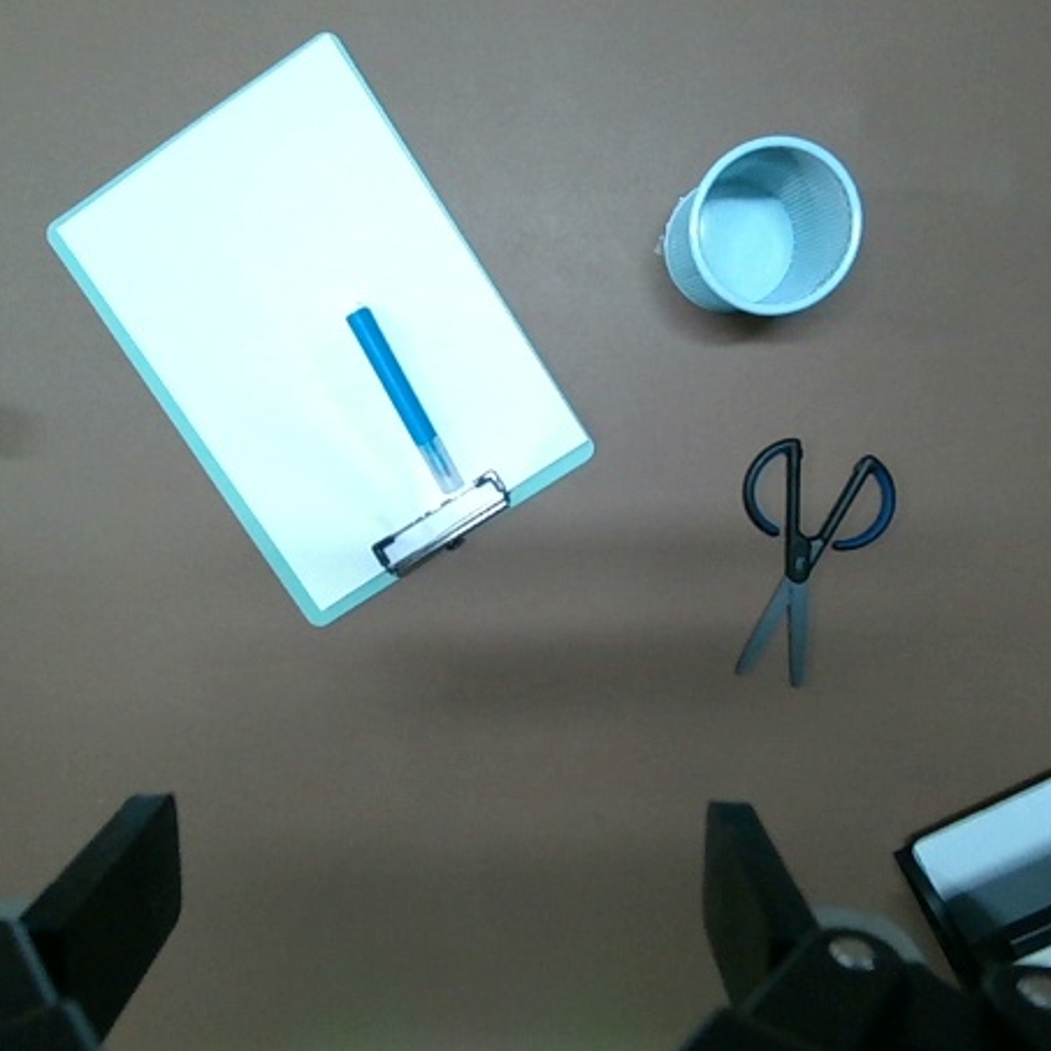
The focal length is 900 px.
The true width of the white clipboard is 22.3cm.
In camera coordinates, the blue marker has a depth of 55.9cm.
